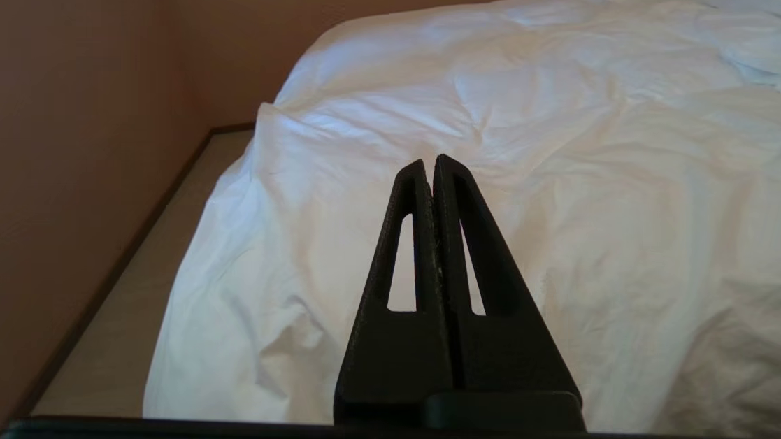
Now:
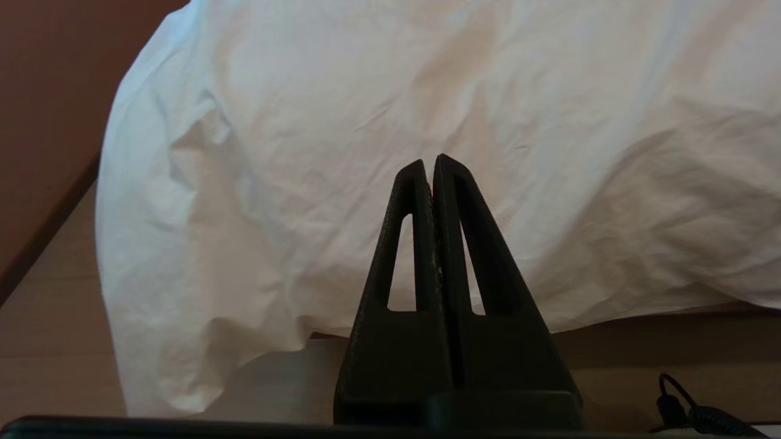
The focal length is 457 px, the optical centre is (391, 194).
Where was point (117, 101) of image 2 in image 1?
[179, 298]
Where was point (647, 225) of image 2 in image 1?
[722, 394]
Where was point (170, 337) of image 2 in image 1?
out of view
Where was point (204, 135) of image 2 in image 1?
[296, 341]
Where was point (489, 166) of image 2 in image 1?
[571, 350]
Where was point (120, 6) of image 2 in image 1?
[108, 162]
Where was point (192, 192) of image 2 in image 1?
[286, 401]
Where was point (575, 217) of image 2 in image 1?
[664, 396]
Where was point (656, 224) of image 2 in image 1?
[730, 391]
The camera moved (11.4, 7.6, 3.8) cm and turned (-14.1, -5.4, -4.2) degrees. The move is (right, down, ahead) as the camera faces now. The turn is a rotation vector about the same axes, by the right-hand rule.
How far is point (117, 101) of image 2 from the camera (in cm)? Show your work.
In image 1: (179, 298)
Lens distortion: small
Without the rotation = (179, 298) rotated by (14.1, 5.4, 4.2) degrees = (231, 169)
Shift in x = 231 − 117 = 114 px
Pixels from centre = 231 − 391 = -160 px
Depth = (focal length × move right − pixels from centre × move ahead) / shift = (457 × 11.4 − (-160) × 3.8) / 114 = (5209.8 − (-608)) / 114 = 5817.8 / 114 = 51.0 cm
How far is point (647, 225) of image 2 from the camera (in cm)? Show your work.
In image 1: (722, 394)
Lens distortion: small
Without the rotation = (722, 394) rotated by (14.1, 5.4, 4.2) degrees = (750, 304)
Shift in x = 750 − 647 = 103 px
Pixels from centre = 750 − 391 = 359 px
Depth = (focal length × move right − pixels from centre × move ahead) / shift = (457 × 11.4 − 359 × 3.8) / 103 = (5209.8 − 1364.2) / 103 = 3845.6 / 103 = 37.3 cm
